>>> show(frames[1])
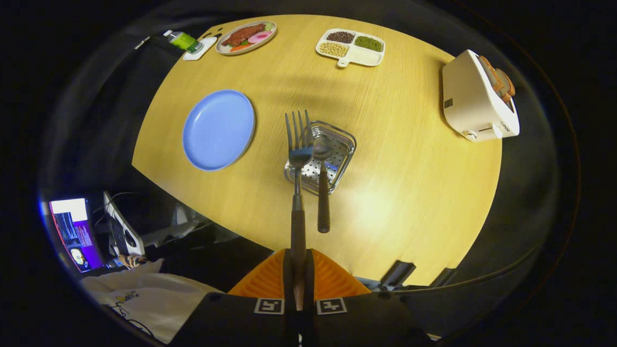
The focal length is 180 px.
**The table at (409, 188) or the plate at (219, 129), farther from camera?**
The plate

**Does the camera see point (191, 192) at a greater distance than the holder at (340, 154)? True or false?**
True

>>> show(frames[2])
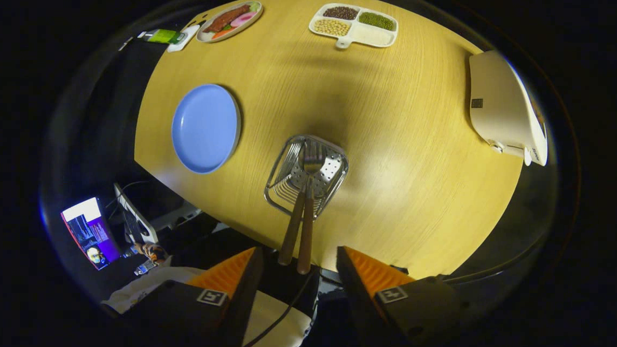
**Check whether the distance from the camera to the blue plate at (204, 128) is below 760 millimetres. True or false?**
True

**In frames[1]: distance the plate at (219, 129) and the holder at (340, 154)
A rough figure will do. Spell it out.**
Two hundred seventy millimetres

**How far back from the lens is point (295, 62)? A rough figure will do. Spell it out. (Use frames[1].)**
Three hundred thirty-five millimetres

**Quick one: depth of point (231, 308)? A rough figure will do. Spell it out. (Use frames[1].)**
Forty-nine millimetres

